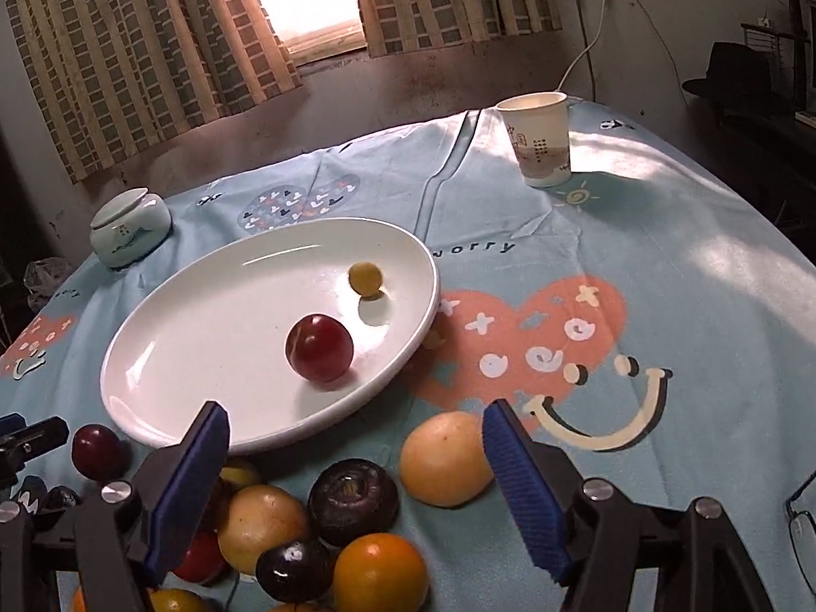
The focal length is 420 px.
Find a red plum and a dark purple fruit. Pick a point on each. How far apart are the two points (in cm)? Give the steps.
Red plum: at (318, 346), depth ≈ 22.7 cm
Dark purple fruit: at (355, 499), depth ≈ 16.8 cm
Difference in the image plane ≈ 6.5 cm
Depth difference = 22.7 - 16.8 = 5.9 cm
Distance = √(difference in the image plane² + depth difference²) = √(6.5² + 5.9²) = 8.8 cm
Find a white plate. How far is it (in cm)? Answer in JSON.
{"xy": [214, 344], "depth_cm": 31.8}
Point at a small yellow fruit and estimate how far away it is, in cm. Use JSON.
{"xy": [366, 279], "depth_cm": 30.1}
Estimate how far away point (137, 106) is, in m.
1.053
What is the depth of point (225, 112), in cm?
95.4
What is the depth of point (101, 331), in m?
0.412
